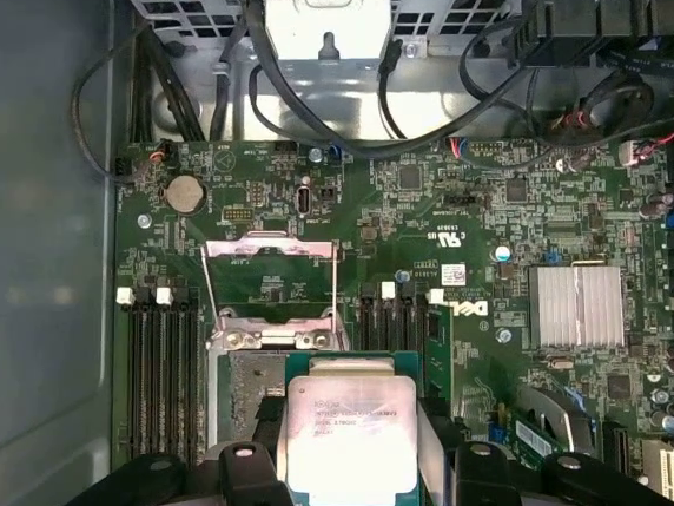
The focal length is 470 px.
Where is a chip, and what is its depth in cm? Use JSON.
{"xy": [514, 185], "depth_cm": 25.5}
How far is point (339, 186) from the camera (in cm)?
25.7
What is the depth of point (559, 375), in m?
0.25
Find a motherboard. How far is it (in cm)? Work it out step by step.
Pixel: (522, 280)
Edge pixels: (115, 315), (670, 326)
Size in the image = sqrt((670 - 115)^2 + (326 - 315)^2) = 555 px
True size: about 29.9 cm
Depth = focal length * true size / size in the image = 470 * 29.9 / 555 = 25.3 cm
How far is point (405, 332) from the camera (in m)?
0.25
